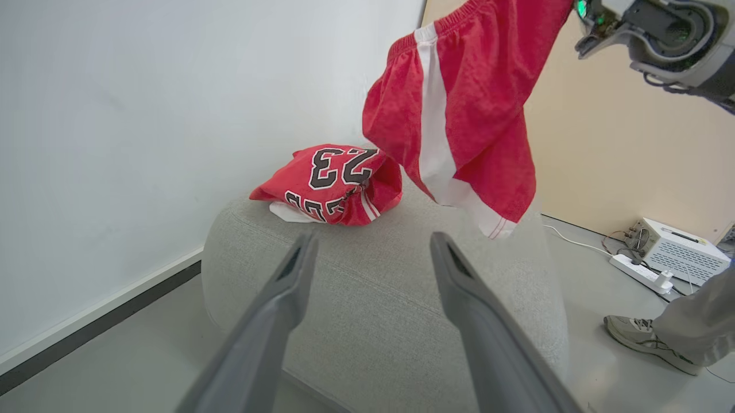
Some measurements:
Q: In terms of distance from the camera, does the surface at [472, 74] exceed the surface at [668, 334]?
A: No.
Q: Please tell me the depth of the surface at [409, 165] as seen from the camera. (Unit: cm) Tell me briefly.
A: Close to 29.4 centimetres.
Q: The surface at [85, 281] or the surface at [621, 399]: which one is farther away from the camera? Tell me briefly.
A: The surface at [621, 399] is the farther one.
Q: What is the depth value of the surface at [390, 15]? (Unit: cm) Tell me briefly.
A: 109.4 centimetres.
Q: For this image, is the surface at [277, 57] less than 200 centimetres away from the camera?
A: Yes.
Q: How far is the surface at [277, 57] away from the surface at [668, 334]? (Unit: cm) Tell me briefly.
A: Roughly 126.8 centimetres.
